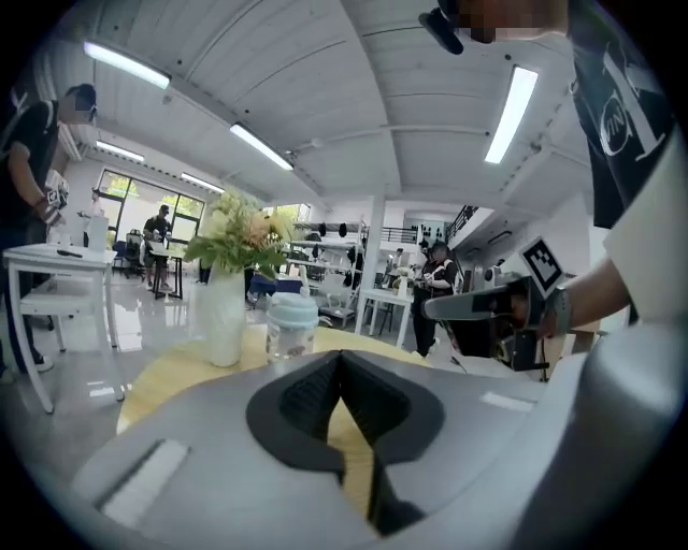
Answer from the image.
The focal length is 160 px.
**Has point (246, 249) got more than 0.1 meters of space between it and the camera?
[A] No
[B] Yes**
B

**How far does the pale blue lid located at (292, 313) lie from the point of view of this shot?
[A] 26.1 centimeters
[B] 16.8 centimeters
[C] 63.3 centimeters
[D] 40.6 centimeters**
A

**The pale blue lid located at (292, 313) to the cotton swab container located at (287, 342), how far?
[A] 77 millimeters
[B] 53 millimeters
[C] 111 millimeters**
B

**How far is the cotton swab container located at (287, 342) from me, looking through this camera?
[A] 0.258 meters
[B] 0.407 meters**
A

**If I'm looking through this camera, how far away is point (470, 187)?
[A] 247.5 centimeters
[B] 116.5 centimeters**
A

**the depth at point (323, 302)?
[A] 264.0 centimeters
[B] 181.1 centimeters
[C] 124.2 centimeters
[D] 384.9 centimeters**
A

